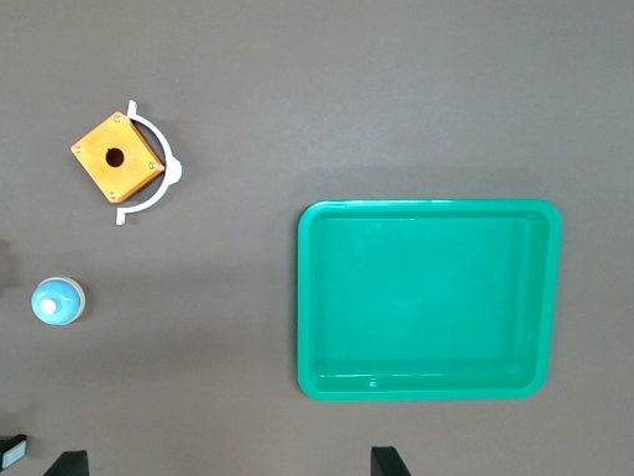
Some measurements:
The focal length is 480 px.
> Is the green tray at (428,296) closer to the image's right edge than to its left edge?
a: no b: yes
b
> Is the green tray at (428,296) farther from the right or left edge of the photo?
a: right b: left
b
